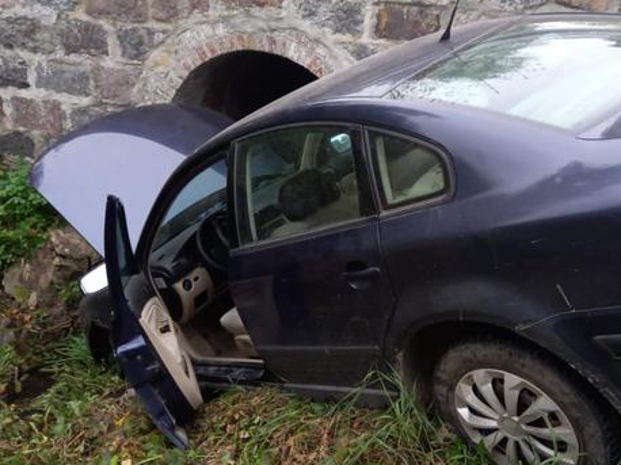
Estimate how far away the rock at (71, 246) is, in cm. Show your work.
Endpoints: (57, 228), (91, 262)
Real size ~ 37.1 cm
Size in pixels = sqrt((91 - 57)**2 + (262 - 228)**2) = 48 px
Focal length ~ 780 px
Distance = focal length * real size / size in pixels = 780 * 37.1 / 48 = 602.9 cm
